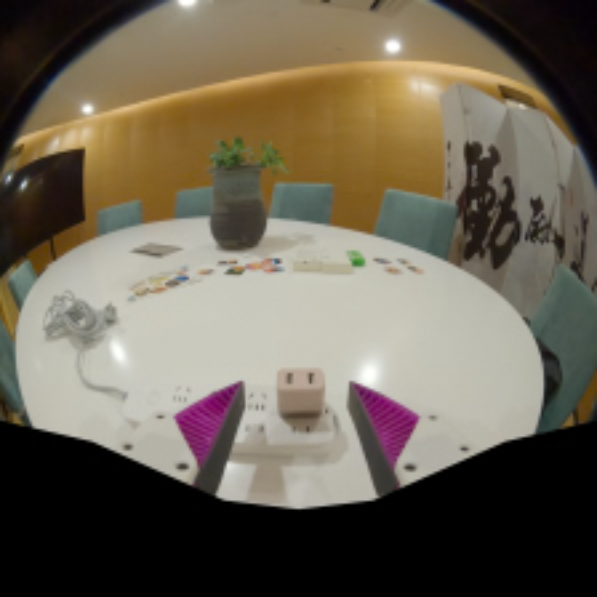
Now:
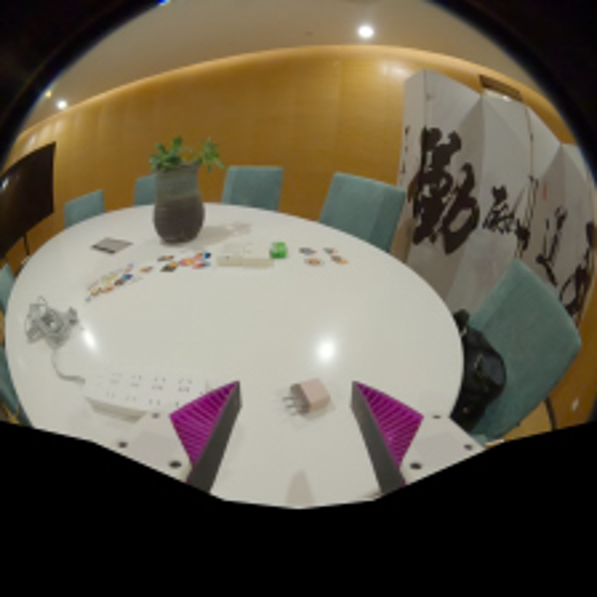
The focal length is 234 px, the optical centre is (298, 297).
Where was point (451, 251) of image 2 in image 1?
[498, 266]
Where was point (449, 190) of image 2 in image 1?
[494, 204]
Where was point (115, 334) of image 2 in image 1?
[174, 338]
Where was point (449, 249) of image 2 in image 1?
[496, 264]
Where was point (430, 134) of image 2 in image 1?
[473, 148]
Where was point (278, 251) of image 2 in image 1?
[355, 259]
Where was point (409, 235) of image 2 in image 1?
[460, 252]
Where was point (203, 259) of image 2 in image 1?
[274, 265]
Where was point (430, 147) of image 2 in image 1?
[474, 161]
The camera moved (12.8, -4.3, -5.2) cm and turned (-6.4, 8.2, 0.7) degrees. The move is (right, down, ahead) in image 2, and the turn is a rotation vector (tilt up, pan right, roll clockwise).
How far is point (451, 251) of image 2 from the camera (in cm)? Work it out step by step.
Match in image 1: (498, 266)
Lens distortion: too large to triangulate
Depth by eye ~ 127.8 cm
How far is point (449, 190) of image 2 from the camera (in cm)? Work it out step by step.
Match in image 1: (494, 204)
Lens distortion: too large to triangulate
Depth by eye ~ 103.8 cm
